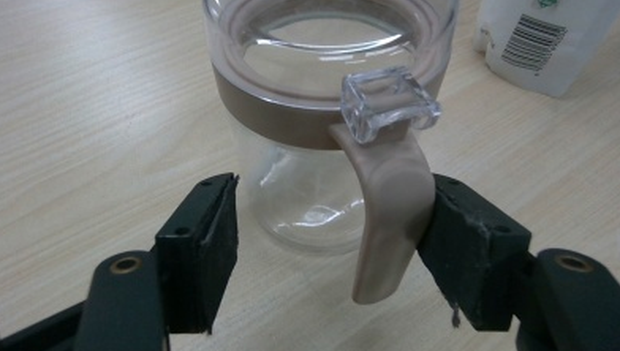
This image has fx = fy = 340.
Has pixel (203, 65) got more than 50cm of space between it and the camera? no
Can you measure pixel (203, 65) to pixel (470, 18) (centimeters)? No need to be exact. It's about 22cm.
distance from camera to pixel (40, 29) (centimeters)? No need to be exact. It's about 28cm away.
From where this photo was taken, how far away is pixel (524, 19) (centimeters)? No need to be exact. 20cm, roughly.
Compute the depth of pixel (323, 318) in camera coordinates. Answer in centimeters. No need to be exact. That's 15cm.
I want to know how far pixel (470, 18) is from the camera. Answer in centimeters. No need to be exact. I'd estimate 29cm.
